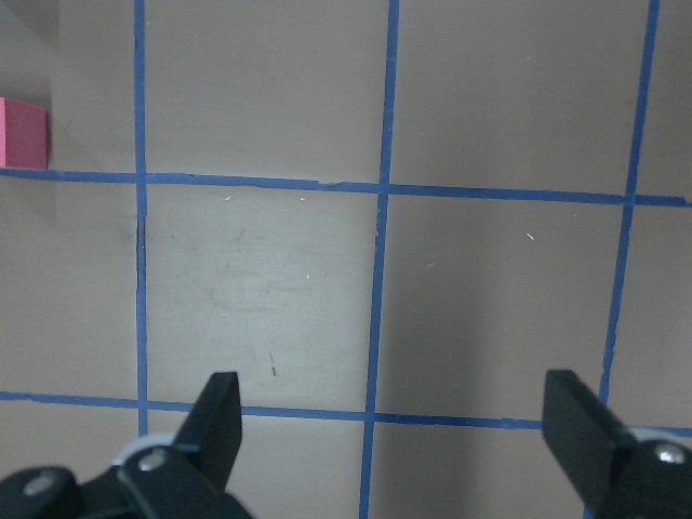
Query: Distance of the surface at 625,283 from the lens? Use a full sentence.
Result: The distance from the camera to the surface at 625,283 is 20 in.
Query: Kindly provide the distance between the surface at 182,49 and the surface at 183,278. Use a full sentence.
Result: distance from the surface at 182,49 to the surface at 183,278 is roughly 9 in
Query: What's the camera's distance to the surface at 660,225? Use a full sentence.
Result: In camera coordinates, the surface at 660,225 has a depth of 20 in.
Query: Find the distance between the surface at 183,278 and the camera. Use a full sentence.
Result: From the lens, the surface at 183,278 is about 20 in away.
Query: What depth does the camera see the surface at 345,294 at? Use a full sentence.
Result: The range from the camera to the surface at 345,294 is 20 in.
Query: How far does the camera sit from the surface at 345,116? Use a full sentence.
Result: The surface at 345,116 lies at roughly 19 in from the camera.
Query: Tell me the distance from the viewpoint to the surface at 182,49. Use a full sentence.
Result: The distance from the camera to the surface at 182,49 is 19 in.
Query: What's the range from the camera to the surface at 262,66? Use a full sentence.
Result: The depth at the surface at 262,66 is 19 in.
